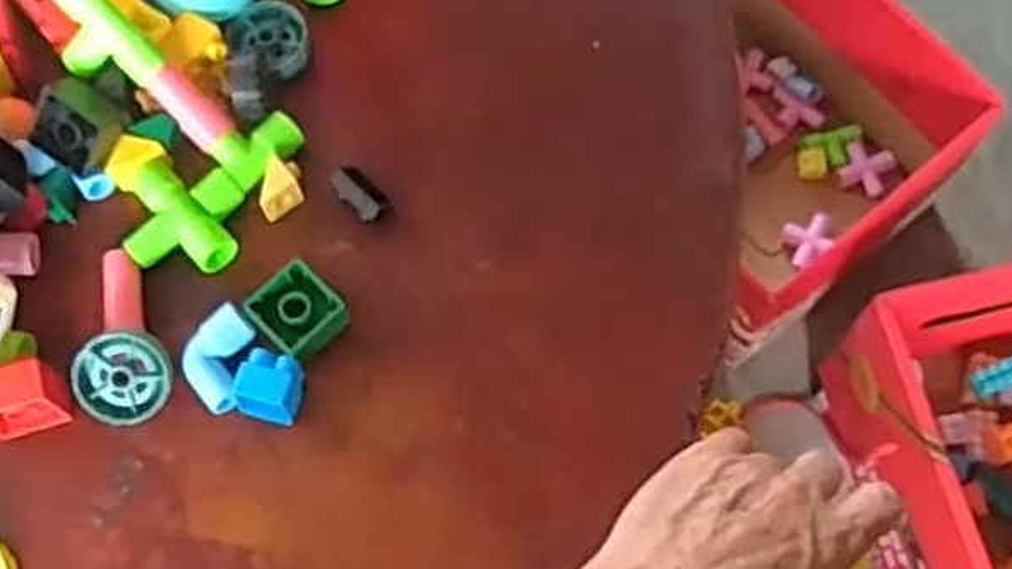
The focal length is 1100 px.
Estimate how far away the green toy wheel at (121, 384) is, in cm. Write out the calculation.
Edges: (68, 378), (173, 378)
Physical size ≈ 4.5 cm
Size in pixels = 173 - 68 = 105 px
Distance = focal length * physical size / size in pixels = 1100 * 4.5 / 105 = 47.1 cm
